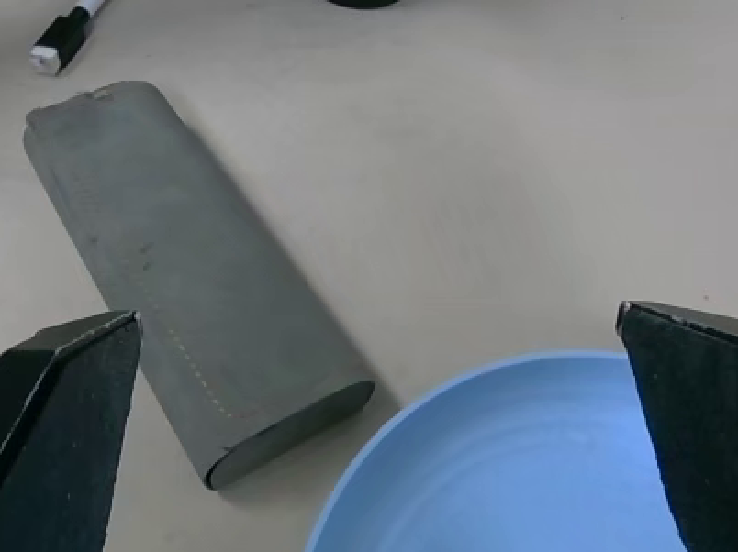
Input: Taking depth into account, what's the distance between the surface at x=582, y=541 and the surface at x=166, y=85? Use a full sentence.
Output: The distance from the surface at x=582, y=541 to the surface at x=166, y=85 is 24.1 cm.
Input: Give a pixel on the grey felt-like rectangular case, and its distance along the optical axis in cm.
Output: x=184, y=276, 23.1 cm
